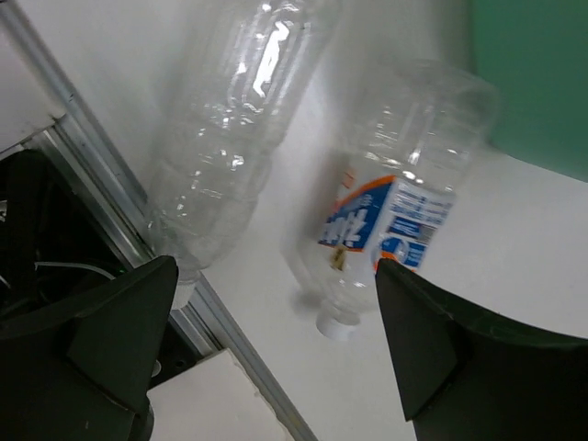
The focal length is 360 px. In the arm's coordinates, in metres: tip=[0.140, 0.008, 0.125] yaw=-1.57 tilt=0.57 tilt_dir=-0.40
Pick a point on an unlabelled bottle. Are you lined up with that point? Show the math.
Unlabelled bottle: at (234, 138)
Where the gripper would land: (245, 202)
Error right in the picture ≈ -0.006 m
Error up in the picture ≈ 0.041 m
Picture right, in the arm's axes = (cos(yaw), sin(yaw)) = (cos(-1.57), sin(-1.57)) = (0.001, -1.000)
Picture up, in the arm's axes = (-sin(yaw), cos(yaw)) = (1.000, 0.001)
Move = error right × picture right + error up × picture up = -0.006 × (0.001, -1.000) + 0.041 × (1.000, 0.001) = (0.041, 0.006) m
Target = tip + move = (0.140, 0.008) + (0.041, 0.006) = (0.181, 0.014) m
Length of the move = √(0.041² + 0.006²) = 0.041 m
Lined up (within 0.02 m)? 0.041 ≥ 0.02, so no
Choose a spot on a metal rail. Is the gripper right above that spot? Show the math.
Metal rail: at (110, 197)
Where the gripper would land: (245, 202)
Error right in the picture ≈ -0.087 m
Error up in the picture ≈ 0.000 m
Picture right, in the arm's axes = (cos(yaw), sin(yaw)) = (cos(-1.57), sin(-1.57)) = (0.001, -1.000)
Picture up, in the arm's axes = (-sin(yaw), cos(yaw)) = (1.000, 0.001)
Move = error right × picture right + error up × picture up = -0.087 × (0.001, -1.000) + 0.000 × (1.000, 0.001) = (0.000, 0.087) m
Target = tip + move = (0.140, 0.008) + (0.000, 0.087) = (0.140, 0.095) m
Length of the move = √(0.000² + 0.087²) = 0.087 m
Lined up (within 0.02 m)? 0.087 ≥ 0.02, so no
